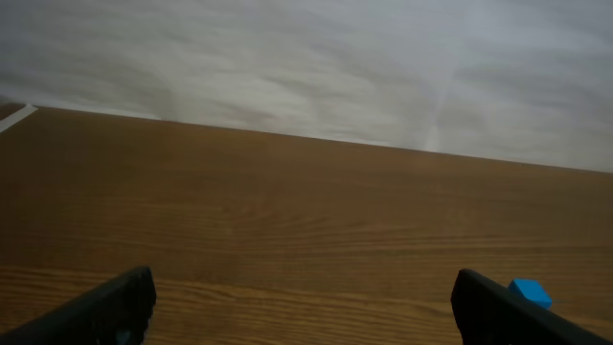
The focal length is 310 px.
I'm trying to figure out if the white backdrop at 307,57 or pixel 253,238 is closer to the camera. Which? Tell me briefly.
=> It's pixel 253,238.
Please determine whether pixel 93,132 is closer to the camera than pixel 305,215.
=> Nope.
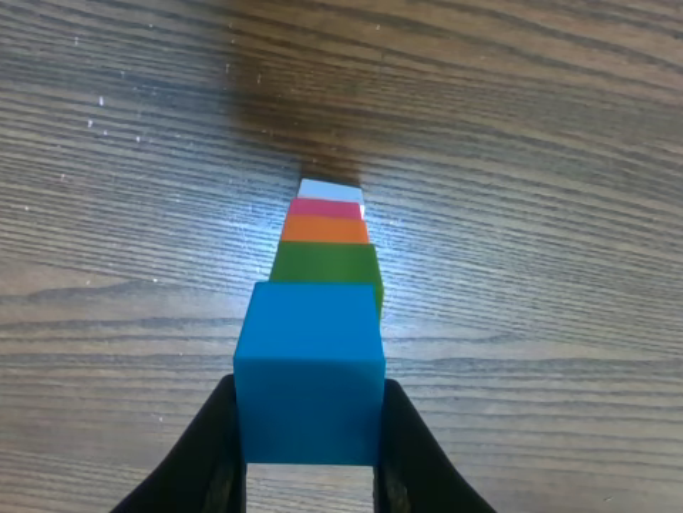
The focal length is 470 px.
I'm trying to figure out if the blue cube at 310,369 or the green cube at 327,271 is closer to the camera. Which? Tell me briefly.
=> It's the blue cube.
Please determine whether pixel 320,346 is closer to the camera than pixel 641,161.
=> Yep.
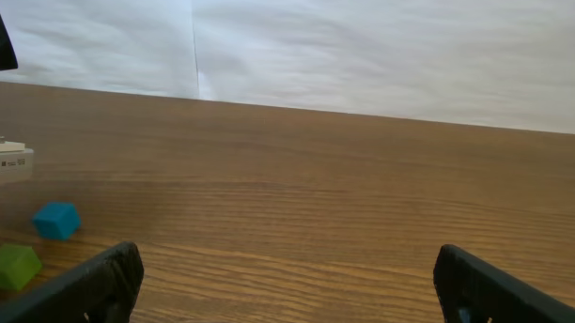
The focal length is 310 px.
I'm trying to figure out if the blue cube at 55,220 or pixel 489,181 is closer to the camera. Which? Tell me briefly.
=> It's the blue cube at 55,220.
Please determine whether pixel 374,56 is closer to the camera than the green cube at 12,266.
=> Nope.
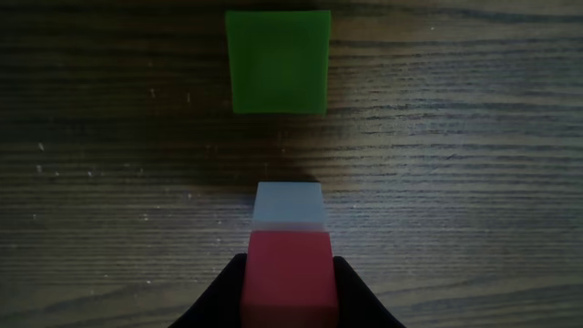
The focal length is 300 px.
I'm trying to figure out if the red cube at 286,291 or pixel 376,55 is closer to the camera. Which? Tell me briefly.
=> It's the red cube at 286,291.
